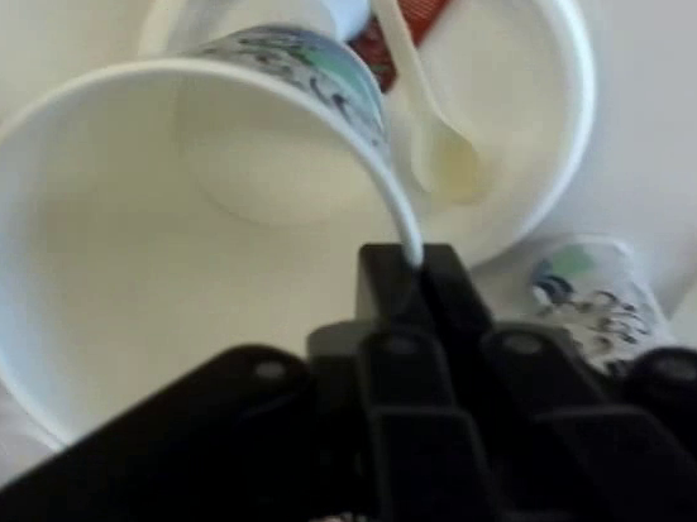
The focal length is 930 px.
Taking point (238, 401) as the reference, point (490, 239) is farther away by 39 centimetres.
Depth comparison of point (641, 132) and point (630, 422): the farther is point (641, 132).
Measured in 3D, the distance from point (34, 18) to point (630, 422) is 43 centimetres.
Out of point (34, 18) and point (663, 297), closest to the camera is point (34, 18).
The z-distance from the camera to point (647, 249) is 53 centimetres.
